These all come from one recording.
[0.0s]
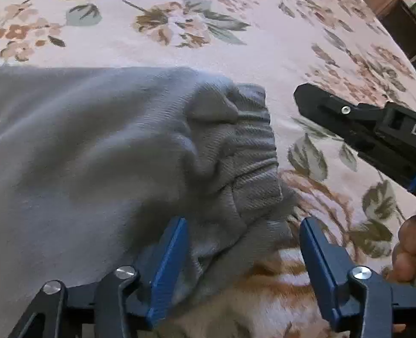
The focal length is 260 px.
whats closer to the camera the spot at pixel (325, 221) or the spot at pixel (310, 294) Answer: spot at pixel (310, 294)
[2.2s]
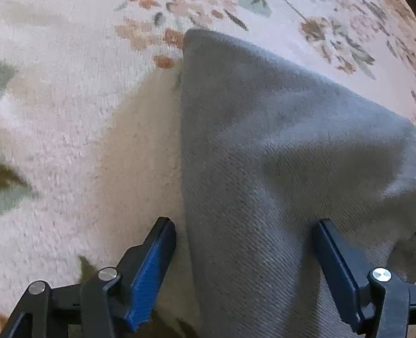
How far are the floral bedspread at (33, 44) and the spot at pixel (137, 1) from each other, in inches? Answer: 3.3
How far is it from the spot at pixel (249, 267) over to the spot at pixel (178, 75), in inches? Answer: 4.6
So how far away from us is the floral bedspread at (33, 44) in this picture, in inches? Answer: 4.7
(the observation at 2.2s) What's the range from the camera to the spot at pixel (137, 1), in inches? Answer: 6.4
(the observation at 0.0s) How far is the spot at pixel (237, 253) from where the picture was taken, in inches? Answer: 5.6
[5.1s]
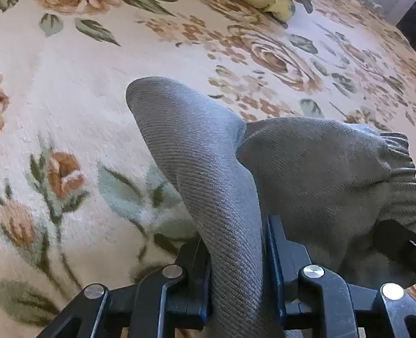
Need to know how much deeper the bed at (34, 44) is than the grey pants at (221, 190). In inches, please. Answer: 5.6
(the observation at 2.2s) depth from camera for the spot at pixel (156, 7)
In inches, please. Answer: 6.6
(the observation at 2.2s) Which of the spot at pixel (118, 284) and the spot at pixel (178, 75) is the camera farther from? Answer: spot at pixel (178, 75)
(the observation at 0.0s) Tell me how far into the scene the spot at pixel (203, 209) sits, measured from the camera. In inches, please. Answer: 5.6
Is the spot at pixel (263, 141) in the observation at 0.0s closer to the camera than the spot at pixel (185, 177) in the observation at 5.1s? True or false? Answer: false
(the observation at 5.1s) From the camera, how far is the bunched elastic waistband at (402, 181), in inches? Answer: 5.2
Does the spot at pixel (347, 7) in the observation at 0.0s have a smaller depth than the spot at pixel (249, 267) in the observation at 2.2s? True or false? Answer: false
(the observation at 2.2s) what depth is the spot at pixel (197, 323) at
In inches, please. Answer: 4.3
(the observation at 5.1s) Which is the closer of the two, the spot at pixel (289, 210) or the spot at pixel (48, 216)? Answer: spot at pixel (289, 210)
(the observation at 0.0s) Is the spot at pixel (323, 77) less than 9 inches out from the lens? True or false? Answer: false
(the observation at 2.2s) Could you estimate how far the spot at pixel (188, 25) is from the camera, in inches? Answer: 6.8
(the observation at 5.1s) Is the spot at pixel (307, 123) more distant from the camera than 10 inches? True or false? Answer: false
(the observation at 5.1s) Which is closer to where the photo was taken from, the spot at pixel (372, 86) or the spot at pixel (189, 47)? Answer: spot at pixel (189, 47)
